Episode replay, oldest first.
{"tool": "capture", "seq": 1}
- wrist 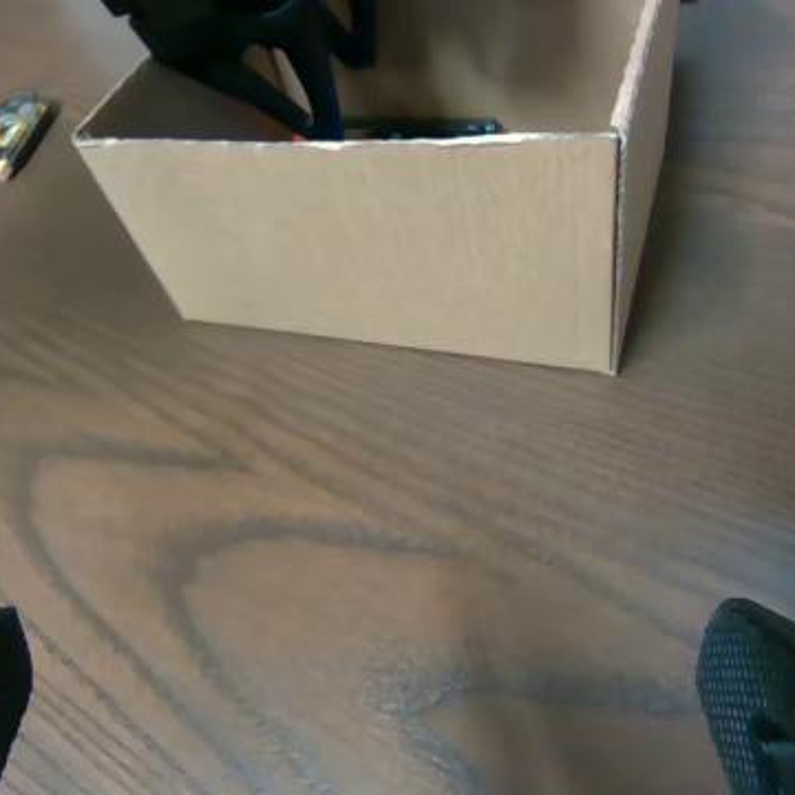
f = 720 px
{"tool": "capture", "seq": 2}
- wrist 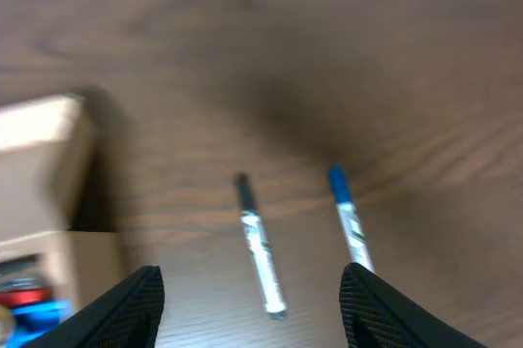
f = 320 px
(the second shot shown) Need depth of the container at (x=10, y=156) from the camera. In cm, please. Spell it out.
thirty-one centimetres

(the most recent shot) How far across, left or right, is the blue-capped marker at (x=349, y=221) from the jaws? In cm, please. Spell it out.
right by ten centimetres

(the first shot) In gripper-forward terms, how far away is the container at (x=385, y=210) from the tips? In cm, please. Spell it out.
sixteen centimetres

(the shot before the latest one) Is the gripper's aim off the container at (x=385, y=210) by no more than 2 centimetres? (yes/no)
no

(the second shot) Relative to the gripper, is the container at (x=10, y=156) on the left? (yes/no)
yes

